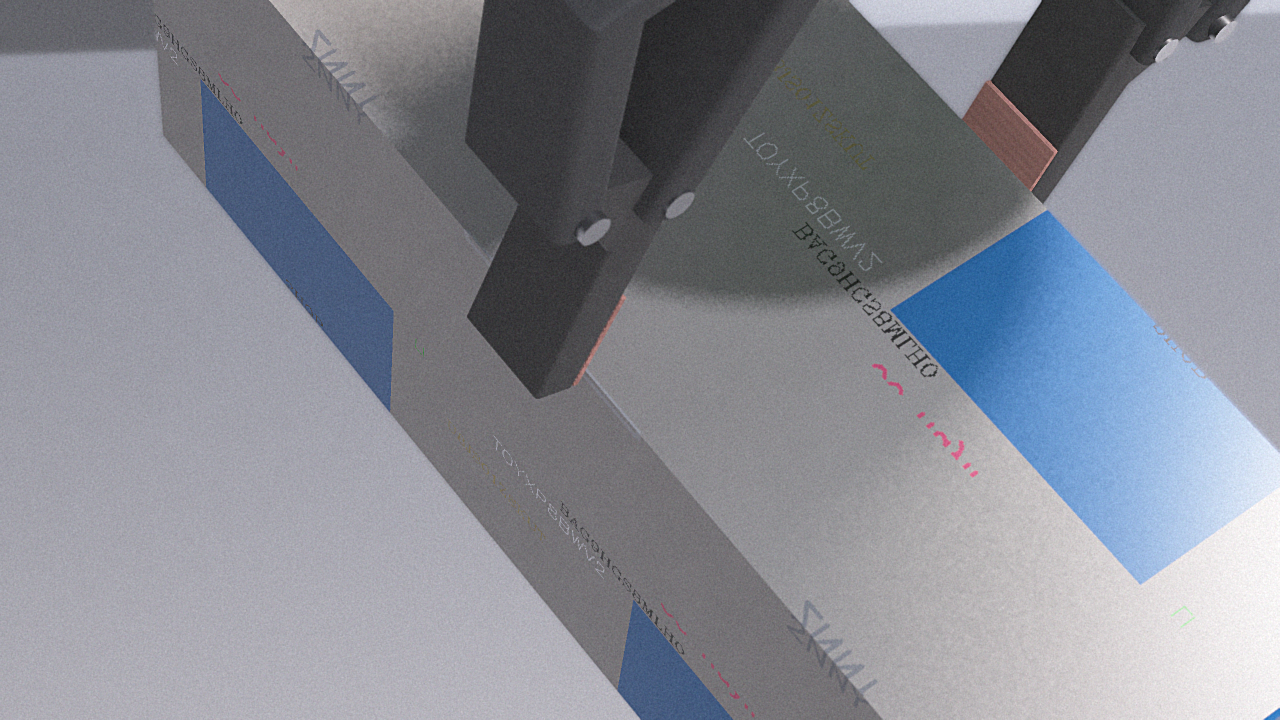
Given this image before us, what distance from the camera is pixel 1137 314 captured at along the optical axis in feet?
1.497

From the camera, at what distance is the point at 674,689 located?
0.479 meters

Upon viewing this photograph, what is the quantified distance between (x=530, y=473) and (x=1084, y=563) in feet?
0.291

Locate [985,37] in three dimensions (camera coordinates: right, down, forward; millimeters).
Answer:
(457, -426, 4379)

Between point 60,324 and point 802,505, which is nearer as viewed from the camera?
point 802,505

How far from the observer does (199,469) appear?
1.541 metres

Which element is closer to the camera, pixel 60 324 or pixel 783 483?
pixel 783 483

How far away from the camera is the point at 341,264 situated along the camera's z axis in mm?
505

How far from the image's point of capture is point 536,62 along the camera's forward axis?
1.263 ft

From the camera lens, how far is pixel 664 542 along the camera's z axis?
453 mm

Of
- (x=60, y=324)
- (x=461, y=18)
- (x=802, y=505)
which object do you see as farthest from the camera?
(x=60, y=324)

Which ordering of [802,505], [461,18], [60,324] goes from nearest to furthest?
[802,505]
[461,18]
[60,324]

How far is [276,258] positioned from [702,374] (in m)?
0.108

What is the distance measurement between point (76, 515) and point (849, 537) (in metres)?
1.046

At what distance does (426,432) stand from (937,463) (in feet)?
0.332

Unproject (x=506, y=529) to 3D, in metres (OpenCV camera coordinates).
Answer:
(-0.020, 0.026, 0.504)

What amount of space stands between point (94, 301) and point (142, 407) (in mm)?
399

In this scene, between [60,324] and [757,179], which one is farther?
[60,324]

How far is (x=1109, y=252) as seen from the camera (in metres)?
2.237

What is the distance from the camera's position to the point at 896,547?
434 millimetres

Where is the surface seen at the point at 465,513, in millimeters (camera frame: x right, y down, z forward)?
(-75, 66, 1432)

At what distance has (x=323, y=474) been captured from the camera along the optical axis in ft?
4.999

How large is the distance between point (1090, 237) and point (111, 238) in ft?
2.316
